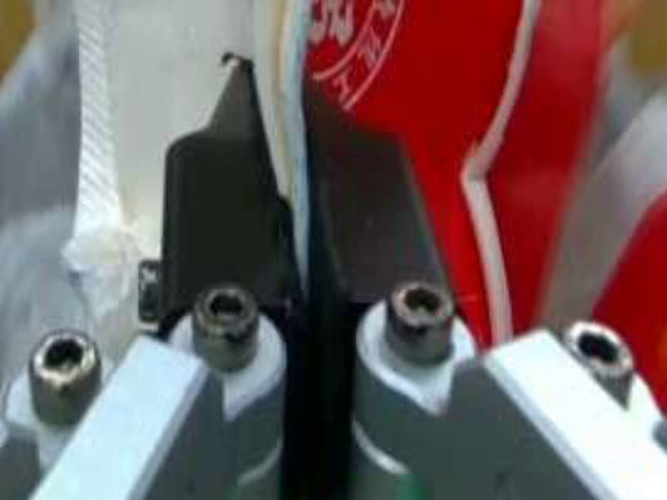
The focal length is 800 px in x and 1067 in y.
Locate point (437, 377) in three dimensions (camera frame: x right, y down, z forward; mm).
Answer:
(11, 10, 93)

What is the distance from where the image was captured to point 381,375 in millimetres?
92

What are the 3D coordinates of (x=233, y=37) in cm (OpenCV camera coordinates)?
(-1.7, -2.7, 13.1)

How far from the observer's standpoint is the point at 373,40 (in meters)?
0.168

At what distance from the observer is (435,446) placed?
92 millimetres

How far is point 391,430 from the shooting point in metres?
0.094

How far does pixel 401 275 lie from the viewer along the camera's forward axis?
10.2cm

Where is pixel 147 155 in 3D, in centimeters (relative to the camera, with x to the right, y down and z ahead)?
(-3.4, -1.3, 14.3)

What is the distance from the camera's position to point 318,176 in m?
0.113

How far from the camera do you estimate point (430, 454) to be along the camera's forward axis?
0.304 feet

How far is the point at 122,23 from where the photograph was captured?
0.462 feet

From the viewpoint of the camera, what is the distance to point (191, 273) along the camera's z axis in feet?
0.327
